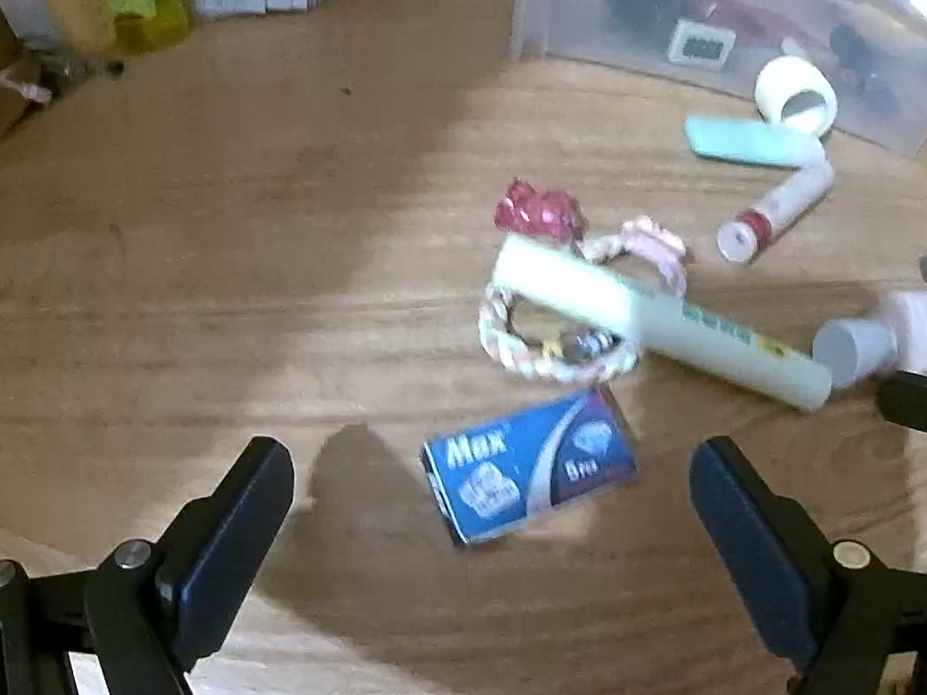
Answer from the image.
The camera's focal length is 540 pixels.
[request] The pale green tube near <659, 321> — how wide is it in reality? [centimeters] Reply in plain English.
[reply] The width across the pale green tube near <659, 321> works out to 1.6 centimeters.
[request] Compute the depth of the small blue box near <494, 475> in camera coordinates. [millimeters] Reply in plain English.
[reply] The estimated depth of the small blue box near <494, 475> from the camera is 122 millimeters.
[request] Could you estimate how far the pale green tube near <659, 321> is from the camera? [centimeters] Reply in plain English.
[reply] The z-distance from the camera to the pale green tube near <659, 321> is 13.8 centimeters.
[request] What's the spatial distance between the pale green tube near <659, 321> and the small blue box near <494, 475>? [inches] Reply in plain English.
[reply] Going straight from the pale green tube near <659, 321> to the small blue box near <494, 475> covers 2.3 inches.
